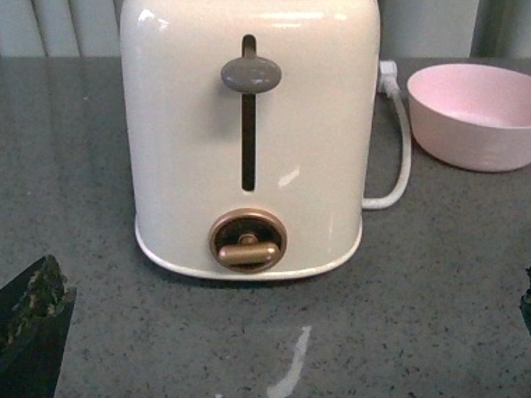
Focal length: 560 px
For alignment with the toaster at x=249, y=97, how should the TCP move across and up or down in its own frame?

0.1 in left, 1.1 in down

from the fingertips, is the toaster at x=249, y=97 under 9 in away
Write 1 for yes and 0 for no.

1

